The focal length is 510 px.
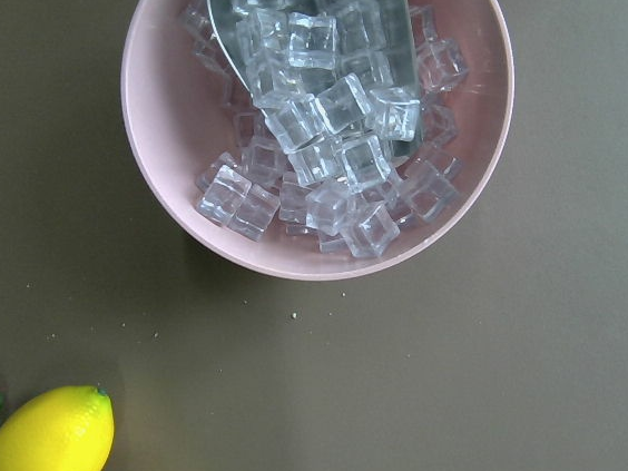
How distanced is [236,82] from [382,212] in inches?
5.12

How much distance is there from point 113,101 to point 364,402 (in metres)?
0.276

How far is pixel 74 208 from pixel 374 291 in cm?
22.1

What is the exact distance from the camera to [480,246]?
1.164 ft

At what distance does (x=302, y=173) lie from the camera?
0.279 meters

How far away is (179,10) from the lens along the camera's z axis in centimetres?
29.1

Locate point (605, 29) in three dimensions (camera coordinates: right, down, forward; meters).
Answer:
(0.200, -0.142, 0.349)

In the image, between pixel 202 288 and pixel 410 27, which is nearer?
pixel 410 27

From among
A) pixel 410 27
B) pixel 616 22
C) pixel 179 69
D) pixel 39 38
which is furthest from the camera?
pixel 39 38

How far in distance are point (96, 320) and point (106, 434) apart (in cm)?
8.0

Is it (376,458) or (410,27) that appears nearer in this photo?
(410,27)

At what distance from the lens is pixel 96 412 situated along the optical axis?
329mm

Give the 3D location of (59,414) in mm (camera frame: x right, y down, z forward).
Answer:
(-156, 110, 319)

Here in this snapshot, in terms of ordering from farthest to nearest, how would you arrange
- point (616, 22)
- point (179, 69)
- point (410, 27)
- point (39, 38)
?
point (39, 38) → point (616, 22) → point (179, 69) → point (410, 27)

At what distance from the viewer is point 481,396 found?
355 mm

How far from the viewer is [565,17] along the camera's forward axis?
35.1 centimetres

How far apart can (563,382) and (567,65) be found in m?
0.220

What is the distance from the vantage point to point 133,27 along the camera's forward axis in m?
0.267

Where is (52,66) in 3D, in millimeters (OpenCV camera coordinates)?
(-185, -120, 372)

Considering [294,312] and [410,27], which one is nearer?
[410,27]

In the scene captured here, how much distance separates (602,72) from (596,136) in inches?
1.73

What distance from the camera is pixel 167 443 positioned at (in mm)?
368

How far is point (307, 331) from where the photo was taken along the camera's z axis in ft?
1.187
